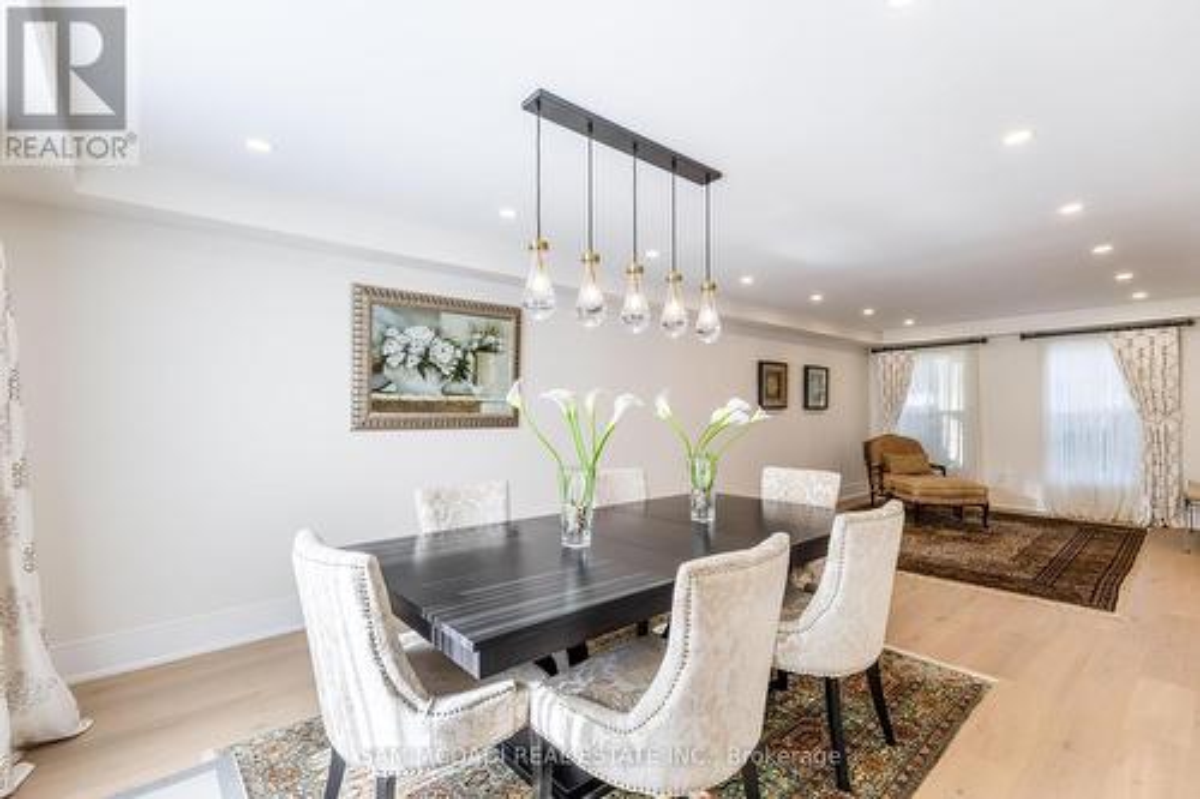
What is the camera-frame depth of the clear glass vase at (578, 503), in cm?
217.0
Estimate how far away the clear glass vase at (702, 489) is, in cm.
266.0
